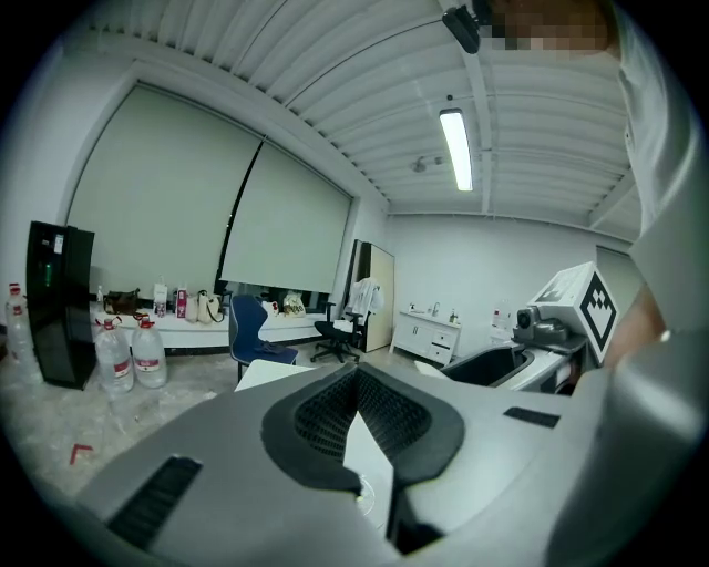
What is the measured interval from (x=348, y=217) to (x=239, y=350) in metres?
2.743

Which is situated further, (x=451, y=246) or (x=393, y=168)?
(x=451, y=246)

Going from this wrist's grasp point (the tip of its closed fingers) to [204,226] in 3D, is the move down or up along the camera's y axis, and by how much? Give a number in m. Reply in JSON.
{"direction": "up", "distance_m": 0.656}

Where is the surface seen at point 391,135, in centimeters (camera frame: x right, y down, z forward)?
(46.1, -186.1, 170.1)

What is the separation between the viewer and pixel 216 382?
1.116 m

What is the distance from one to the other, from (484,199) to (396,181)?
4.997 feet

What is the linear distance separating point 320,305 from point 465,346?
2.741m

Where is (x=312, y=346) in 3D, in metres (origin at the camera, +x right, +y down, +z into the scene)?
(-0.653, 0.992, 2.455)

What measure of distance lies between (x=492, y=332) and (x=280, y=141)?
4.041 meters

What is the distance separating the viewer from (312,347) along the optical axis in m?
2.411

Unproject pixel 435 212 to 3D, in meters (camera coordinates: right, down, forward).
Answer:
(1.589, -1.383, 2.978)

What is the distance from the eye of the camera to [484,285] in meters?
2.493

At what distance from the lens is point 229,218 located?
1.609 meters

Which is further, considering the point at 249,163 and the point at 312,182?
the point at 312,182

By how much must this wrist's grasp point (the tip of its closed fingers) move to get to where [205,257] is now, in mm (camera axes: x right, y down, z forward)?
(-1655, -325, 1365)

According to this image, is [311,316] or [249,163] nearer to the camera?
[249,163]

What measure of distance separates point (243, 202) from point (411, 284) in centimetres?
312.2

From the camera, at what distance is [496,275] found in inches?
93.84

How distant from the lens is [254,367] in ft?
1.593

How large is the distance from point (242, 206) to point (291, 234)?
0.766 meters

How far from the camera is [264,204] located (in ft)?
6.134

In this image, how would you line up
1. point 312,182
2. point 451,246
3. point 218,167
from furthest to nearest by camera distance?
point 451,246 → point 312,182 → point 218,167

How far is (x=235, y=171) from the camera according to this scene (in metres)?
1.499

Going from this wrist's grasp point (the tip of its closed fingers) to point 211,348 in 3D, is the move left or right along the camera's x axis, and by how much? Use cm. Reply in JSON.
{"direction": "left", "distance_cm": 158.6}

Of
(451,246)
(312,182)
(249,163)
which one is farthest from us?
(451,246)

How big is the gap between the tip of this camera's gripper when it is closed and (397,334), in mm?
3007

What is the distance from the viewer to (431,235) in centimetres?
315.4
